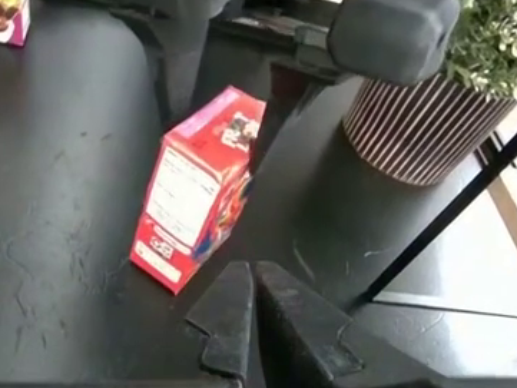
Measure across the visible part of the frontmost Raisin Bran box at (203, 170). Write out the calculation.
Actual span ~ 13.6 cm
Edge pixels: (169, 288), (228, 88)
Span in pixels = sqrt((228 - 169)**2 + (288 - 88)**2) = 209 px
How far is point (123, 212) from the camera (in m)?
0.355
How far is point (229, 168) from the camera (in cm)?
24.3
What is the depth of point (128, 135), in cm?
41.0
